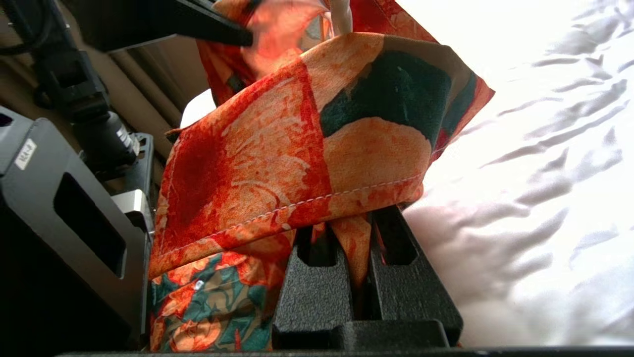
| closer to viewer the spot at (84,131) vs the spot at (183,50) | the spot at (84,131) |
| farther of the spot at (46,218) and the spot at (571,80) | the spot at (571,80) |
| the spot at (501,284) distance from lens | 29 cm |
